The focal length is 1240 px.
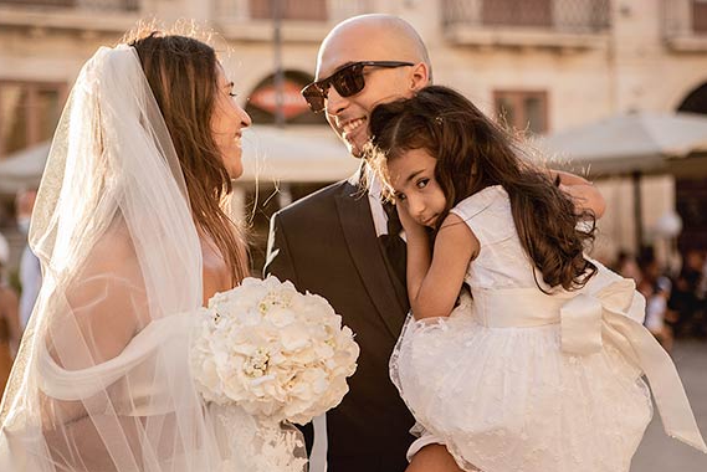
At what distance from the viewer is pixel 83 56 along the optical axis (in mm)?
20307

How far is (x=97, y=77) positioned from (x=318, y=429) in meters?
5.80

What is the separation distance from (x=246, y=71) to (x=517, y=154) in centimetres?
1876

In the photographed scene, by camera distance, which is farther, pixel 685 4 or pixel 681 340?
pixel 685 4

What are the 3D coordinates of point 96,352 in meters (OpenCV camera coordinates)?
(-0.56, 0.25, 2.71)

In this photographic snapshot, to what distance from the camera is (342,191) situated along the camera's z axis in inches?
134

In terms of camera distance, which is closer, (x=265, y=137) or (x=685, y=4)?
(x=265, y=137)

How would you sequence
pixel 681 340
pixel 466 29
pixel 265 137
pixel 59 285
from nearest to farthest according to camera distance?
pixel 59 285, pixel 265 137, pixel 681 340, pixel 466 29

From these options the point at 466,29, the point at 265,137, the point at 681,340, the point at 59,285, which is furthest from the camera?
the point at 466,29

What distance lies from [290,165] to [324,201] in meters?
9.76

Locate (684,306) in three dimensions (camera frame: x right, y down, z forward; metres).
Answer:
(4.55, 0.97, 17.02)

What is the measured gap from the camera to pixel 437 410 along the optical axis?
2.85 m

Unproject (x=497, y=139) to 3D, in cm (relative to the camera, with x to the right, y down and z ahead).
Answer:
(35, -24, 305)

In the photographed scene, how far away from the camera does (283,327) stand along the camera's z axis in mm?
2676

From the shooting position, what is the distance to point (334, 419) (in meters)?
3.26

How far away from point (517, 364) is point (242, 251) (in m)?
0.78

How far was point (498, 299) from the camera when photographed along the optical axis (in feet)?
9.66

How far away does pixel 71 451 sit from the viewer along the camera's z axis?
9.04 ft

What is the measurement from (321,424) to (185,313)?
5881mm

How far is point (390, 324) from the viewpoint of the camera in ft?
10.5

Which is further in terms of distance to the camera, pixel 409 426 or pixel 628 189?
pixel 628 189

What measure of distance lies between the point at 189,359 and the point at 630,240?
21.3 meters

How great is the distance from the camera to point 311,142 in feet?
48.8
